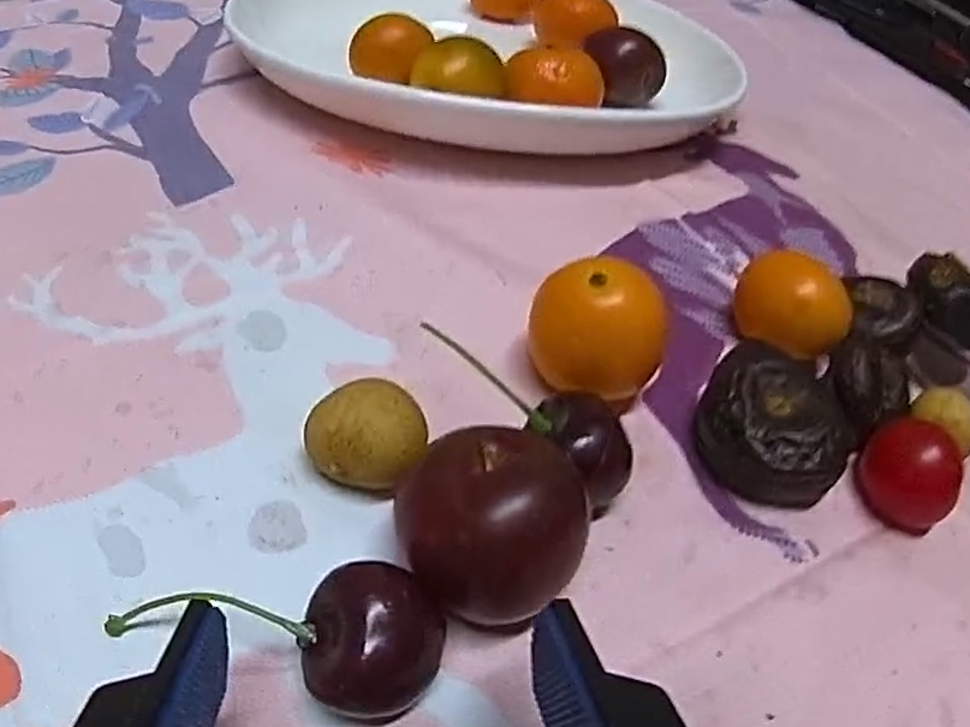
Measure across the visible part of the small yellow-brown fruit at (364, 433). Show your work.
True size ≈ 2.7 cm
Opposite edges: (328, 482), (400, 386)
Size in the image = √((400 - 328)² + (482 - 386)²) = 120 px
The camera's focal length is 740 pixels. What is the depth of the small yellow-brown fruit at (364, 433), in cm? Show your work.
Distance from the camera = focal length × true size / size in the image = 740 × 2.7 / 120 = 16.7 cm
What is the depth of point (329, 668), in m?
0.126
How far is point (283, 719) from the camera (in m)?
0.137
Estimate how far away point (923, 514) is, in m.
0.157
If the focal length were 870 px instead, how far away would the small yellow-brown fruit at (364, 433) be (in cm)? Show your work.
Distance from the camera = focal length × true size / size in the image = 870 × 2.7 / 120 = 19.6 cm
